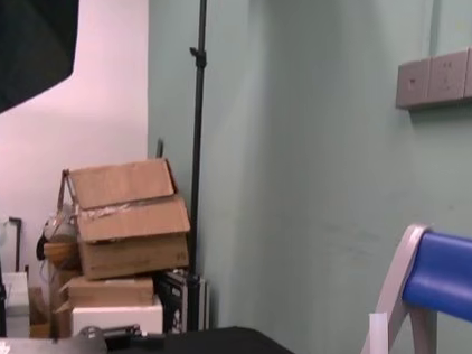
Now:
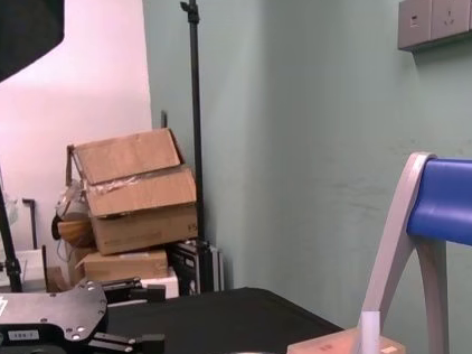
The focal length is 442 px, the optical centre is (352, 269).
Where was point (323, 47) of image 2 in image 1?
[324, 97]
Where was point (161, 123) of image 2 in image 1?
[157, 151]
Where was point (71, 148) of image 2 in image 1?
[65, 172]
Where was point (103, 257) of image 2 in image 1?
[88, 281]
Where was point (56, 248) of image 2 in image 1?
[39, 268]
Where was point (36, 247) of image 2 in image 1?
[18, 267]
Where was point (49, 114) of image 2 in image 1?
[46, 136]
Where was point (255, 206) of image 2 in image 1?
[246, 241]
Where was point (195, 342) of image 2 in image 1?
out of view
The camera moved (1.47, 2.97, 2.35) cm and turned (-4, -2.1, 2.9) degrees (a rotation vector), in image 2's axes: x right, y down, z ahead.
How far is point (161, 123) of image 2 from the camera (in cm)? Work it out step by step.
Match in image 1: (157, 151)
Lens distortion: small
Corrected for the turn = (157, 151) rotated by (4, 2.1, -2.9) degrees = (166, 129)
Shift in y = 129 − 123 = 6 px, too small to triangulate
Depth ≈ 232.0 cm
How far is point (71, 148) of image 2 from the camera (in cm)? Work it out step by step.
Match in image 1: (65, 172)
Lens distortion: small
Corrected for the turn = (65, 172) rotated by (4, 2.1, -2.9) degrees = (78, 156)
Shift in y = 156 − 148 = 8 px, too small to triangulate
Depth ≈ 171.3 cm
